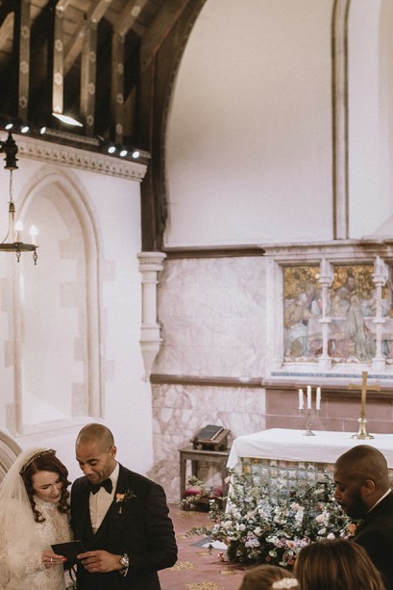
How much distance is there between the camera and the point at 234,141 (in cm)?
986

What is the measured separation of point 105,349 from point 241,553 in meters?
3.06

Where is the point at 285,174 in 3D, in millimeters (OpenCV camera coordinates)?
(949, -1269, 9599)

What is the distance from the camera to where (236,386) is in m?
9.79

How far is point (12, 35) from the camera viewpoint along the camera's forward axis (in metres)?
8.28

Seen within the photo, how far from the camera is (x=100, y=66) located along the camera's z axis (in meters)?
9.51

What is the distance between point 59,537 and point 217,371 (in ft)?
20.6

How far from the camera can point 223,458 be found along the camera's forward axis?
939 cm

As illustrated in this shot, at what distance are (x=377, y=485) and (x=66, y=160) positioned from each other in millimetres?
6348

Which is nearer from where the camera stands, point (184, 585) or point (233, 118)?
point (184, 585)

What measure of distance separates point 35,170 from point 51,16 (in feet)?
4.66

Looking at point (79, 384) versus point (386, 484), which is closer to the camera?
point (386, 484)

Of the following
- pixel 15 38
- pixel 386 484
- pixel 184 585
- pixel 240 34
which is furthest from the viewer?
pixel 240 34

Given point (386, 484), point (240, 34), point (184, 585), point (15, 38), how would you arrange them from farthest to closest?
point (240, 34) > point (15, 38) > point (184, 585) > point (386, 484)

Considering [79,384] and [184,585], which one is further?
[79,384]

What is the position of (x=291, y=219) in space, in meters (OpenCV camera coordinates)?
(1.01, -0.79, 9.57)

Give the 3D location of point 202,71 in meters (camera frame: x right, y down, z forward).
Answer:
(0.06, -2.42, 9.95)

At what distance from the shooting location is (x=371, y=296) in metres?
9.26

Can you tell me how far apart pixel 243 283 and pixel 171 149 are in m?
1.71

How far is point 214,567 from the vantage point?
23.9ft

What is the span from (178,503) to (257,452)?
7.17 feet

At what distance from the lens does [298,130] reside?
9.55 meters

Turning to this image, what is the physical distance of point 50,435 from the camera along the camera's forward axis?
28.0 ft
